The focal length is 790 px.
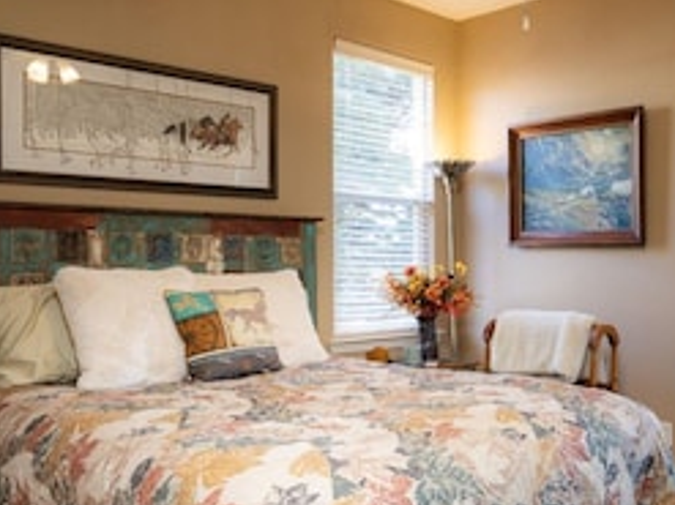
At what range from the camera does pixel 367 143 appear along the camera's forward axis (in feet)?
15.1

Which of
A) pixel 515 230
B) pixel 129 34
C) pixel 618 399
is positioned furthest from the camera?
pixel 515 230

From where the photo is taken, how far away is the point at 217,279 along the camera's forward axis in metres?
3.51

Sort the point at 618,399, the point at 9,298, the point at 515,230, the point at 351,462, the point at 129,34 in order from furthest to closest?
the point at 515,230, the point at 129,34, the point at 9,298, the point at 618,399, the point at 351,462

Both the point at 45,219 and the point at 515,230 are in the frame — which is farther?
the point at 515,230

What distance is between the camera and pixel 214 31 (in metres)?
4.00

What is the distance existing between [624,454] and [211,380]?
1.51 metres

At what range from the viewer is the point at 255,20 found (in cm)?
413

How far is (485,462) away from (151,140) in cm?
243

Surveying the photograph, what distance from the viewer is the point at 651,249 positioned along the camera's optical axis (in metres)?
3.87

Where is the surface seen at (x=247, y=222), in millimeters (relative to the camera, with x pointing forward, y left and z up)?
(4001, 400, 142)

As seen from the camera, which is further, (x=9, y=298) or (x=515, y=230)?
(x=515, y=230)

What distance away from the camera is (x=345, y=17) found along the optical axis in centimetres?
445

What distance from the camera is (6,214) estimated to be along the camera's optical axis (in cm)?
338

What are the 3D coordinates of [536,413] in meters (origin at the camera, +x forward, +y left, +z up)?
(2.19, -0.58, -0.47)

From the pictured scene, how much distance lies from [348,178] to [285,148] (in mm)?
462

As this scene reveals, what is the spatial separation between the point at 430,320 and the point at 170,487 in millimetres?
2583

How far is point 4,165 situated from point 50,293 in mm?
600

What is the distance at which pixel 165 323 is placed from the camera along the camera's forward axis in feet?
10.2

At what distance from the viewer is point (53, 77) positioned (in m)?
3.56

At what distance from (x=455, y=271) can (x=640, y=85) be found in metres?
1.49

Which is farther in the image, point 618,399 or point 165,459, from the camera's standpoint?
point 618,399

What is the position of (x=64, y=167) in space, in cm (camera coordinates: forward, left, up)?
(359, 109, 35)
